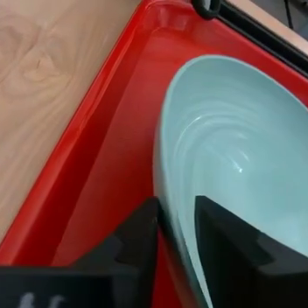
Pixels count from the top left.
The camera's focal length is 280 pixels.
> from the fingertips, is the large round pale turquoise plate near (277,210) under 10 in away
yes
